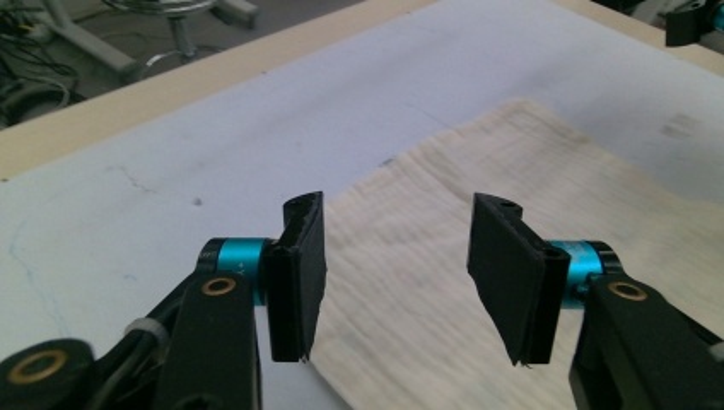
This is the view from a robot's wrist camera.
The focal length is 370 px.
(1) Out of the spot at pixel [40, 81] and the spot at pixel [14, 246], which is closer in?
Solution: spot at pixel [14, 246]
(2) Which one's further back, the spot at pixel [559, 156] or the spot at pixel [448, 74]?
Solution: spot at pixel [448, 74]
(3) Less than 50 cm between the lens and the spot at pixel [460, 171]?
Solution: yes
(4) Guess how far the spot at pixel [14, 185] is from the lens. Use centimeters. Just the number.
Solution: 23.3
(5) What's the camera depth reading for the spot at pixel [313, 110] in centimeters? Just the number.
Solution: 30.9
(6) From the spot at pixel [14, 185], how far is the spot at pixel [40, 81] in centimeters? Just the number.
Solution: 136.6
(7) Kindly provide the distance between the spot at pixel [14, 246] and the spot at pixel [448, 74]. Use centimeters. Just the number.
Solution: 35.4
